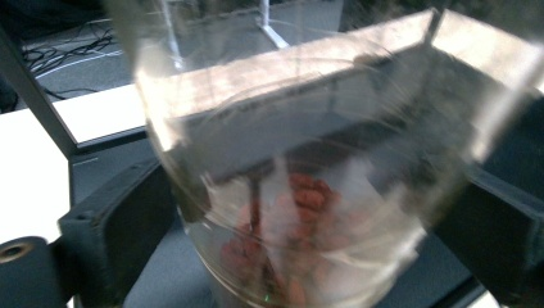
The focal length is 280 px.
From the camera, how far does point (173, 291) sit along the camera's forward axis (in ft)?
0.456

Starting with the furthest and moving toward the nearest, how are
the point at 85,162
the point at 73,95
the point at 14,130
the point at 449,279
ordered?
the point at 73,95 > the point at 14,130 > the point at 85,162 > the point at 449,279

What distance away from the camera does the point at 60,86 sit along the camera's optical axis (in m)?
1.459

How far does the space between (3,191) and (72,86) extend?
158.5cm

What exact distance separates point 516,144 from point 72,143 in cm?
33.6

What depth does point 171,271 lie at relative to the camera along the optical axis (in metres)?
0.146

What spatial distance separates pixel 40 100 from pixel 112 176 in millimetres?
62

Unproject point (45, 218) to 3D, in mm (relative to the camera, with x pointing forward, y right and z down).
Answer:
(176, -145, 41)

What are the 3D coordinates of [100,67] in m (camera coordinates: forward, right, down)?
(1.591, -0.988, -0.500)

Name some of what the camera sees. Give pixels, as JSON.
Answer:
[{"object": "jar", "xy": [308, 159]}]

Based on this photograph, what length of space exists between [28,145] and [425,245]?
29.7 cm

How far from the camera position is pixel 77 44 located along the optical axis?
176.9cm

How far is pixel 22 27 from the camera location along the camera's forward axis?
161.0 centimetres

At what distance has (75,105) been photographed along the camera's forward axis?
0.263m

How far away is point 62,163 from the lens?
0.688 feet

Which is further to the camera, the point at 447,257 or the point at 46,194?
the point at 46,194

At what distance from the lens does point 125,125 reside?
0.244m

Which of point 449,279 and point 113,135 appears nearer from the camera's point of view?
point 449,279
